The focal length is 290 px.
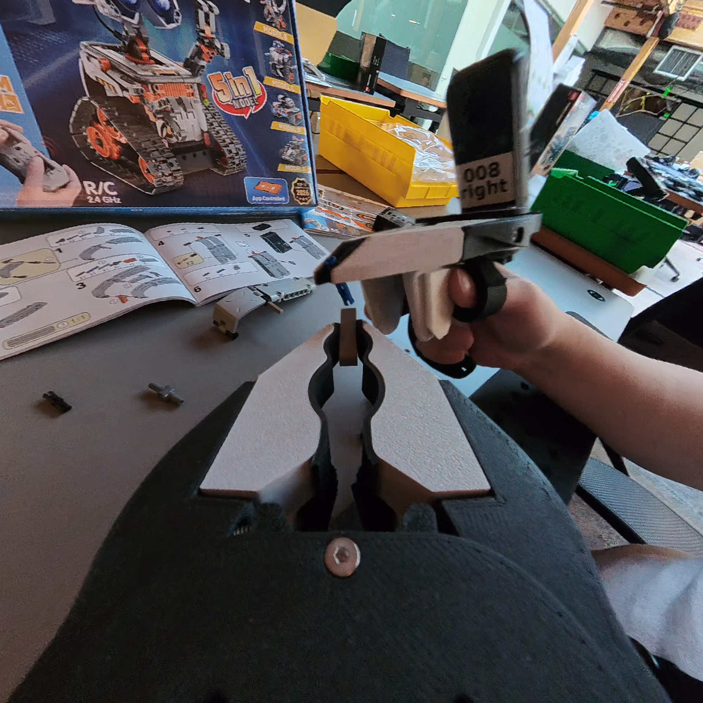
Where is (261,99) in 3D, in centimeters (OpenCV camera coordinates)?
(-10.0, -28.1, 32.8)

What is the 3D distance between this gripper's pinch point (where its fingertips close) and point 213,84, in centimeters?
32.7

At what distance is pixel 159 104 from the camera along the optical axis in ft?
0.909

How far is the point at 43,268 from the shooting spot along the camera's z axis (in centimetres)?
23.3

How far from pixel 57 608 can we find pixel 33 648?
1.2 centimetres

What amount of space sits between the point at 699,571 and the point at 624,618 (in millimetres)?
77

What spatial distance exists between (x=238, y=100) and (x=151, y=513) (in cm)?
40.3

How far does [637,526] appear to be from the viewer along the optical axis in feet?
1.132

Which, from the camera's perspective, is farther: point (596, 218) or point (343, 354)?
point (596, 218)

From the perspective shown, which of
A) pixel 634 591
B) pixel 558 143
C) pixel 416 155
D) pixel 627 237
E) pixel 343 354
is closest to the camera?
pixel 343 354

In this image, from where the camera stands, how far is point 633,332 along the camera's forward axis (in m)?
0.849

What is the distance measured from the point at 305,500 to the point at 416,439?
0.032m

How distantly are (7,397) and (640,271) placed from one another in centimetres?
99.1

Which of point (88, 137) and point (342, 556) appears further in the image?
point (88, 137)

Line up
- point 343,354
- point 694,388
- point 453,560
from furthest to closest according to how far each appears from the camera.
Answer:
point 694,388 → point 343,354 → point 453,560

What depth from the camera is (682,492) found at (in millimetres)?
1237

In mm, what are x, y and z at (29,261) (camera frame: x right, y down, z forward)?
(-257, -72, 235)

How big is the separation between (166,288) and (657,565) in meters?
0.436

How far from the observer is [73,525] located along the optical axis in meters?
0.145

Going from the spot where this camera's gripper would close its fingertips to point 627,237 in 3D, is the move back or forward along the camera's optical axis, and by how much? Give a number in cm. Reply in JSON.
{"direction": "forward", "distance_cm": 46.0}

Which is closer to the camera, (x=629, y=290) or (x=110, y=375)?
(x=110, y=375)

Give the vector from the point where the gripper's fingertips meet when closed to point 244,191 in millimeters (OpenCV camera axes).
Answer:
(-122, -167, 183)

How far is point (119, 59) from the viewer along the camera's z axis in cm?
25.6

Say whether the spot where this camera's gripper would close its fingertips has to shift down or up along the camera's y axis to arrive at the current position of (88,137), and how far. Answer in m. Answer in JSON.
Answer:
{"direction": "up", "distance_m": 0.169}

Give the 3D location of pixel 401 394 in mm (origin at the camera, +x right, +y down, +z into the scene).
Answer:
(15, 13, 90)

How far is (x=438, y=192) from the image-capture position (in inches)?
23.50

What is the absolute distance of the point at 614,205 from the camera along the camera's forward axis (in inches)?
23.96
